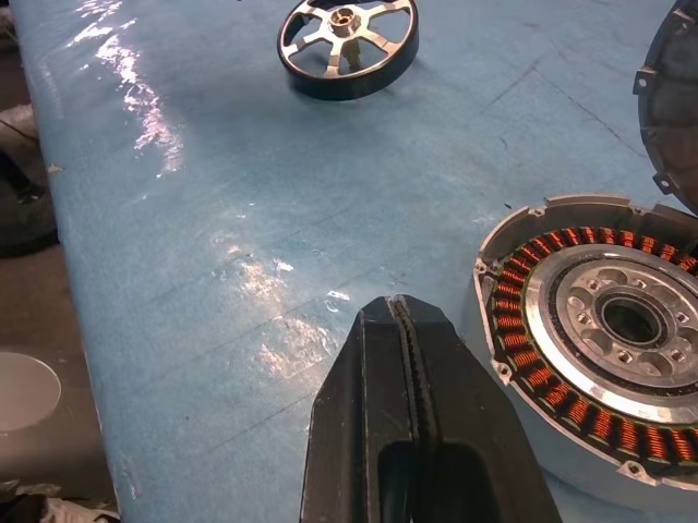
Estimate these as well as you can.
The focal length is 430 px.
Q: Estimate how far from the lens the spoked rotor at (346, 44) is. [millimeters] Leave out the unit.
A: 247
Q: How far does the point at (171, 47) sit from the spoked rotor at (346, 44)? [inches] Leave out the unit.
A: 5.1
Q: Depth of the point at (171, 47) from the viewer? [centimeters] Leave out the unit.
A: 29.4
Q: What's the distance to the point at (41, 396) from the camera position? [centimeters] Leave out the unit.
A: 27.4
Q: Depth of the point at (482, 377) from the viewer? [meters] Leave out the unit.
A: 0.068
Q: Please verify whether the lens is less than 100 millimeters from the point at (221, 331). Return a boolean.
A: False
